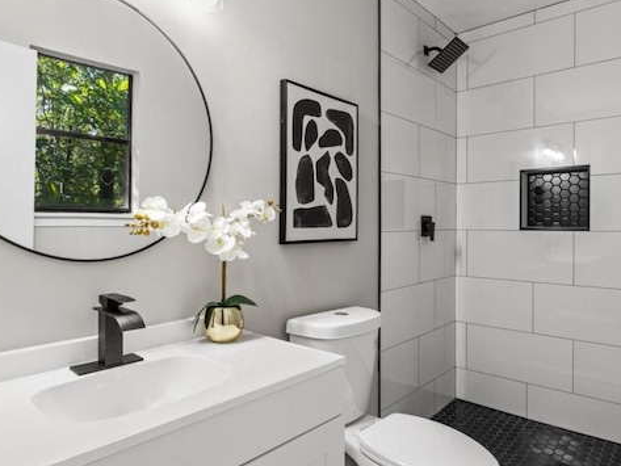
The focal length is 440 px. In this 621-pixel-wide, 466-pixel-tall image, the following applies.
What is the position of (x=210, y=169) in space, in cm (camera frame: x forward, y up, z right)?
(143, 20, -32)

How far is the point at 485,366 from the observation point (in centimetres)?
265

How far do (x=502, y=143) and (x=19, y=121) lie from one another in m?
2.39

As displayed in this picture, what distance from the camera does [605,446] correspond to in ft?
7.12

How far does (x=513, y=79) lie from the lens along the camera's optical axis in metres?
2.56

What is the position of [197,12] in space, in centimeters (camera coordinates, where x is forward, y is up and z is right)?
(139, 68, -35)

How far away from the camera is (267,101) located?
1.61 meters

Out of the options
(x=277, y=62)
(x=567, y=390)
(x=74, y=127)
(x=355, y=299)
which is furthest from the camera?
(x=567, y=390)

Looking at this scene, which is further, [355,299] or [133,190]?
[355,299]

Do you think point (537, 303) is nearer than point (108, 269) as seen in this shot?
No

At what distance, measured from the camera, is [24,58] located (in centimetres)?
105

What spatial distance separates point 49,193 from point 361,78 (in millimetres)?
1438

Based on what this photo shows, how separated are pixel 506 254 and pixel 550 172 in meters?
0.51

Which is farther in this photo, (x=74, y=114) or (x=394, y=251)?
(x=394, y=251)

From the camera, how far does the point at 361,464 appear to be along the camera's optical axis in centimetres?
145

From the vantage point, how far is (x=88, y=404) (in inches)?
39.8

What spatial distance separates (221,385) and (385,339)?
1339mm

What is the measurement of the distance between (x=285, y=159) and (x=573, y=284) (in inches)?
68.7

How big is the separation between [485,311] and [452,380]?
1.57 feet

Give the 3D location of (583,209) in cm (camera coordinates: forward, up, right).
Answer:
(231, 12, 144)

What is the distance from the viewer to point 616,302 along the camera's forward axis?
2.22 meters

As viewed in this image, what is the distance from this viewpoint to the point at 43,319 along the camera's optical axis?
3.51 ft

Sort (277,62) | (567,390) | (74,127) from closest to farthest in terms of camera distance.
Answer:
(74,127), (277,62), (567,390)
